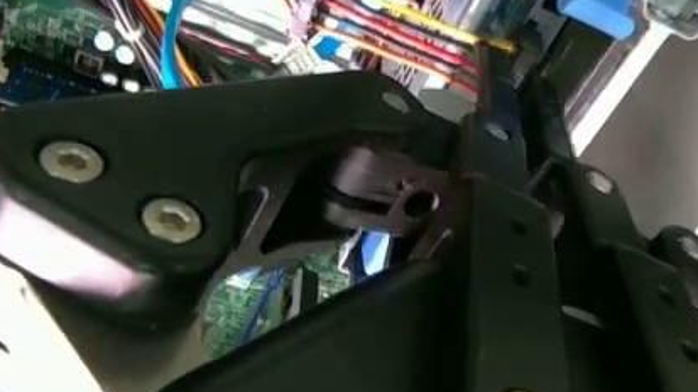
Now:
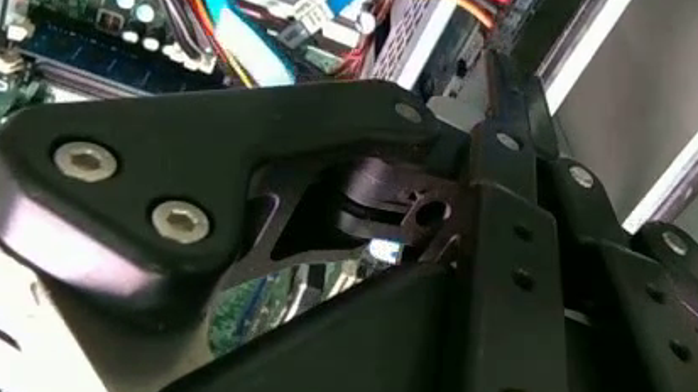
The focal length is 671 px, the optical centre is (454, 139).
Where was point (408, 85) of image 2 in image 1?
hidden
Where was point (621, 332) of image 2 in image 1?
on the gripper
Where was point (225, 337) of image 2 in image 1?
hidden
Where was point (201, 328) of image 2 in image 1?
on the gripper
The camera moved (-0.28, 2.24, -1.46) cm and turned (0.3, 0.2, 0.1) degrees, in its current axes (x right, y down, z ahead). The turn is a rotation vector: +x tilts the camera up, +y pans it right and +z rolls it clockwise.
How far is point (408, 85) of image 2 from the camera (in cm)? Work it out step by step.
Match in image 1: hidden, so can't triangulate
Estimated depth: about 19.4 cm
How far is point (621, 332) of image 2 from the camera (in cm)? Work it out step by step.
Match in image 1: it moves with the camera, so can't triangulate
Estimated depth: about 8.8 cm
